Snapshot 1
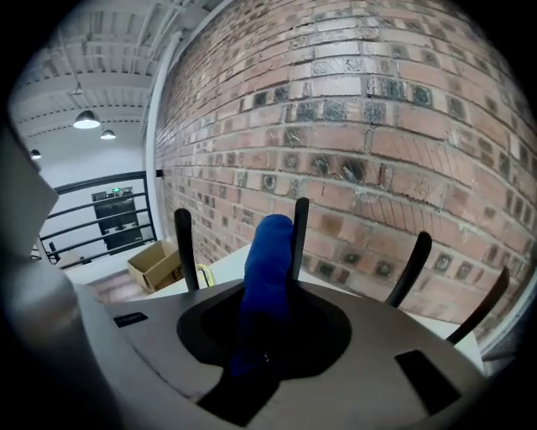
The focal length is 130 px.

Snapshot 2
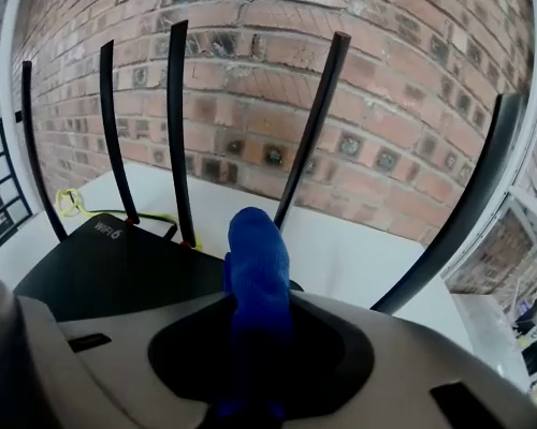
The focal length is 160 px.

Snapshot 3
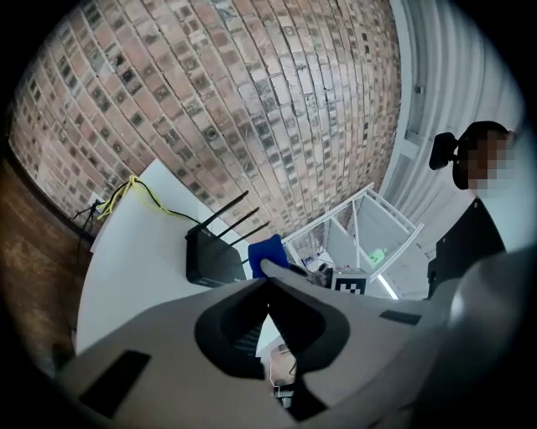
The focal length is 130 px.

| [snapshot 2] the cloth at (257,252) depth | 97 mm. |
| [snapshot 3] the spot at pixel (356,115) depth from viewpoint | 536 mm. |
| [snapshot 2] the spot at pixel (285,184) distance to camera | 324 mm. |
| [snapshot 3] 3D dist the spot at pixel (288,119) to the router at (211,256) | 586 mm. |
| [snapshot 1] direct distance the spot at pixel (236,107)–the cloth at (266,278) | 500 mm. |
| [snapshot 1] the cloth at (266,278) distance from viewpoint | 79 mm. |
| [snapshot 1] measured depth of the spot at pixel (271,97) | 273 mm. |
